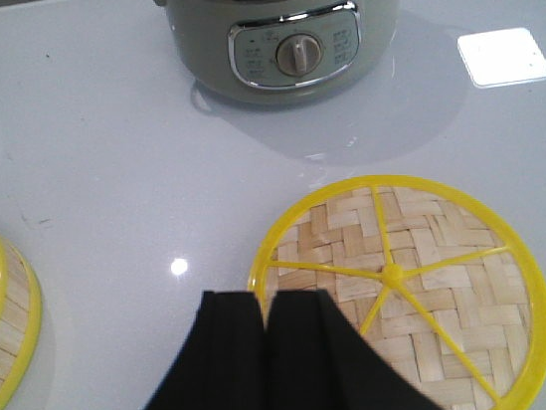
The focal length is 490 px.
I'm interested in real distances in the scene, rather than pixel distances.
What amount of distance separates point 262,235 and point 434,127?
7.94 inches

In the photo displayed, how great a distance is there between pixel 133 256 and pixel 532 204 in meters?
0.349

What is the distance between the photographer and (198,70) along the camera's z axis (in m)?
0.500

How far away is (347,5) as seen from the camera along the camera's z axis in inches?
16.61

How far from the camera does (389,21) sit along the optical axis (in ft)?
1.596

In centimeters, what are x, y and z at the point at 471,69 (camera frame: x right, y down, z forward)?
(20.9, -14.3, 52.3)

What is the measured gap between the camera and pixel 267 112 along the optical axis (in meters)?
0.523

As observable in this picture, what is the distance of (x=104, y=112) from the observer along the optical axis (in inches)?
21.73

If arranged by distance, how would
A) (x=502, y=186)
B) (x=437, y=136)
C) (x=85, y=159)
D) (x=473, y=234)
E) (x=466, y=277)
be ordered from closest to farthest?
1. (x=466, y=277)
2. (x=473, y=234)
3. (x=502, y=186)
4. (x=437, y=136)
5. (x=85, y=159)

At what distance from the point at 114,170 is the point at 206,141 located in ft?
0.323

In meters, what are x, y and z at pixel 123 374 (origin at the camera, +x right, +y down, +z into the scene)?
(-0.116, 0.131, 0.381)

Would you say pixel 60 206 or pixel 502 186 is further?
pixel 60 206

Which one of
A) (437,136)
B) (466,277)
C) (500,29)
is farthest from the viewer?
(500,29)

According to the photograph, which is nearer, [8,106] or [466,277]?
[466,277]

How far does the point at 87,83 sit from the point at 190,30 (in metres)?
0.194

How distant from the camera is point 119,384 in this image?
1.237 ft

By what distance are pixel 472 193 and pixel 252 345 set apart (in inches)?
15.35

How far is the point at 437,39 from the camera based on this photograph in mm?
556

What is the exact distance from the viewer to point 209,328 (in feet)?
0.319

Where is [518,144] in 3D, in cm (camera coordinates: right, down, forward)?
(22.7, -5.6, 46.1)

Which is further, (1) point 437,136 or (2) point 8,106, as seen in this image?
(2) point 8,106

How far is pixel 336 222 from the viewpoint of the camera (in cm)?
40.4

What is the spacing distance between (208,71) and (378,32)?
0.559ft
